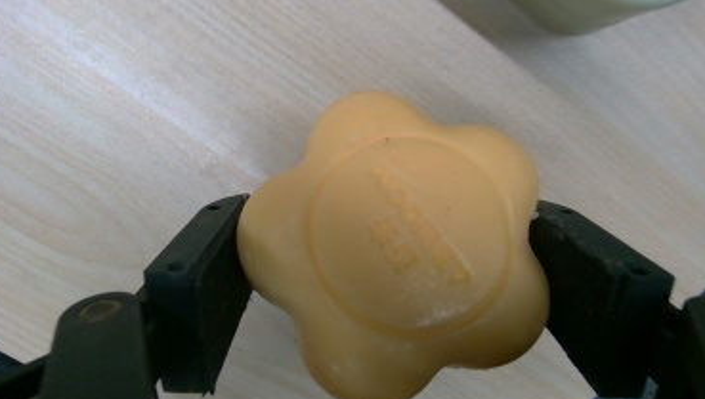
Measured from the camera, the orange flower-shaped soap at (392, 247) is 3in away.
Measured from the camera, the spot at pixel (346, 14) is 5in away.
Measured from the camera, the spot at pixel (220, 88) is 5in away.
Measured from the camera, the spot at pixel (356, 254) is 3in away.
